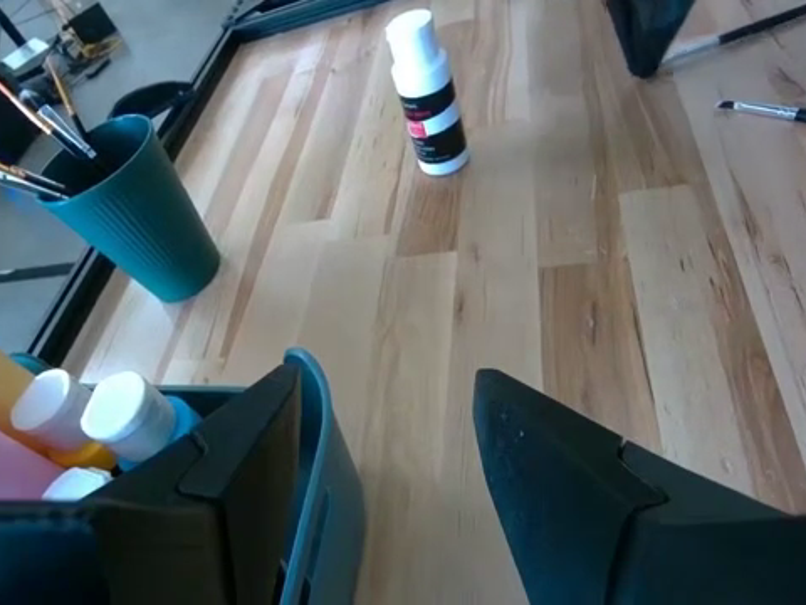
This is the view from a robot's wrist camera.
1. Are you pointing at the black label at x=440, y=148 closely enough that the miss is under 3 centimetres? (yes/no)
no
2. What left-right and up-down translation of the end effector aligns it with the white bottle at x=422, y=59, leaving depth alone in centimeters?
Just 3.5 centimetres to the right and 8.2 centimetres up.
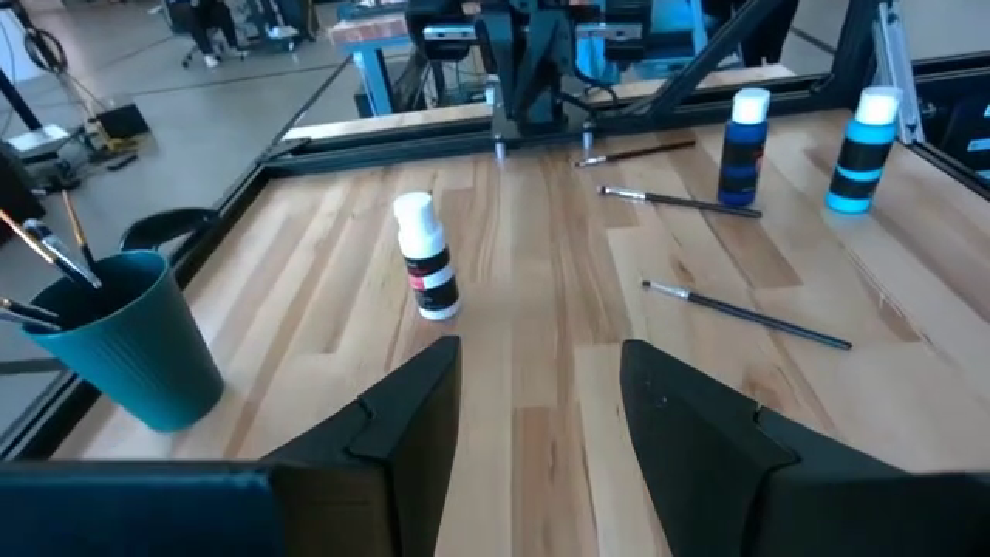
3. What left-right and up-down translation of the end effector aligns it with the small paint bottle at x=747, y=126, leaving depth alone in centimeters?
Just 20.0 centimetres to the right and 3.6 centimetres up.
